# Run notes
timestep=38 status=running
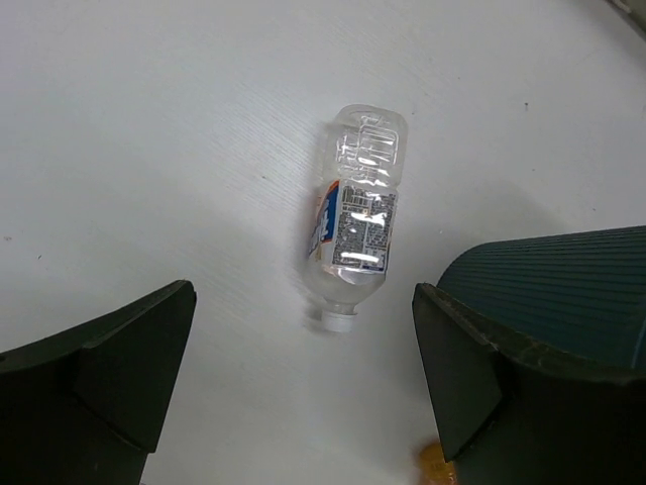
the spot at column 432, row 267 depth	0.41 m
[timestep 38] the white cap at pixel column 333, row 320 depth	0.34 m
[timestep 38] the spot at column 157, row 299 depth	0.12 m
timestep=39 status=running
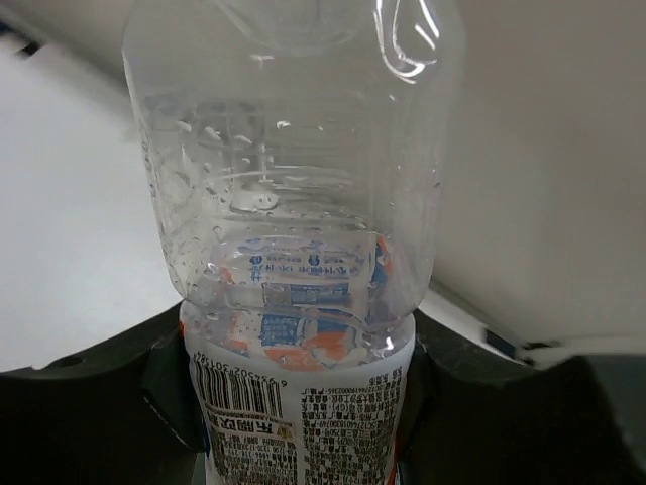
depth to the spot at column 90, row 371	0.07 m
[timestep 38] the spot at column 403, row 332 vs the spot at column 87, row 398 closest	the spot at column 87, row 398
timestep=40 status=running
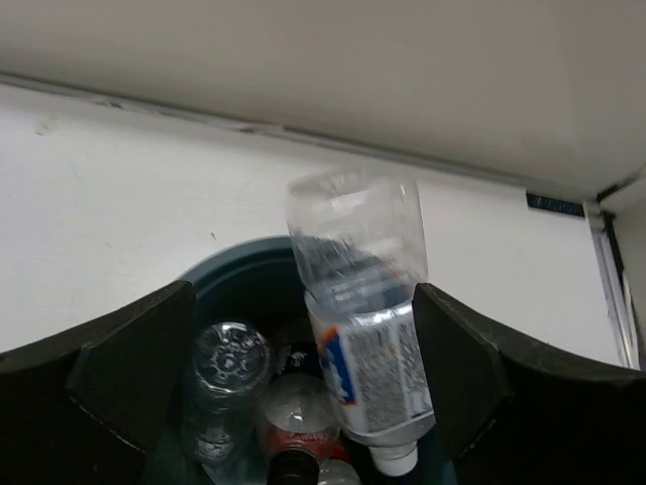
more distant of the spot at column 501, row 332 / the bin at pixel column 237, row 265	the bin at pixel column 237, row 265
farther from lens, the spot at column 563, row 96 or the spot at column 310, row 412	the spot at column 563, row 96
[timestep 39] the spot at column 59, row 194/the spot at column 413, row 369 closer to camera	the spot at column 413, row 369
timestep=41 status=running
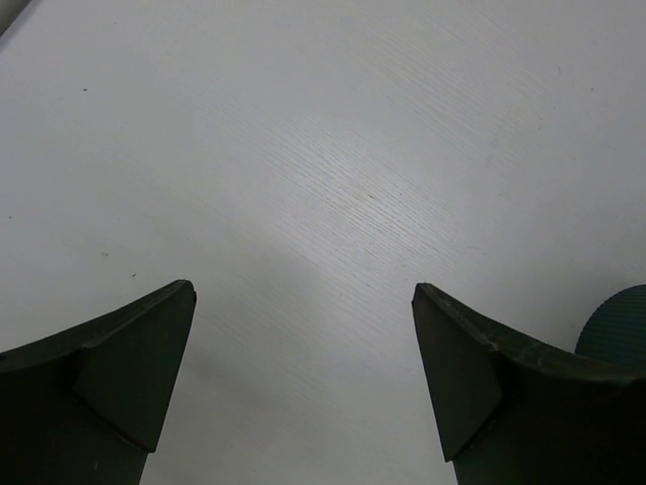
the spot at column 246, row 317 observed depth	0.32 m
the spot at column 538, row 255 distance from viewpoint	0.35 m
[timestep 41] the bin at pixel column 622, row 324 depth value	0.31 m
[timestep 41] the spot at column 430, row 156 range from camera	0.34 m
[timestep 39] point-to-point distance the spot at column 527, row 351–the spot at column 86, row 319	0.85 m
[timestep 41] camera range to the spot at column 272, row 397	0.32 m
